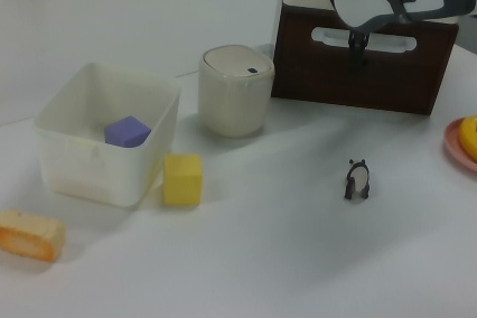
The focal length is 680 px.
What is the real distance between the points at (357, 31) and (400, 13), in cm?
28.2
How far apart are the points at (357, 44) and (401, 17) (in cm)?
26.5
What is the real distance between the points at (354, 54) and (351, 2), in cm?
23.9
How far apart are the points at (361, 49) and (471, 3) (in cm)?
36.9
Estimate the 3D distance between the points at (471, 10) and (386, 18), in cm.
13.5
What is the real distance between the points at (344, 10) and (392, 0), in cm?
9.6
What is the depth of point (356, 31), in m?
1.196
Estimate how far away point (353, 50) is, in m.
1.198
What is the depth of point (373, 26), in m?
0.983
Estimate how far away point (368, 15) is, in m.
0.966
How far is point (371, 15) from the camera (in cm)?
96.3
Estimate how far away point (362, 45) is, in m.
1.182
